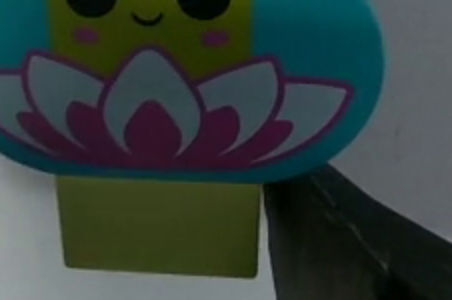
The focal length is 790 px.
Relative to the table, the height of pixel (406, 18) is 0 in.
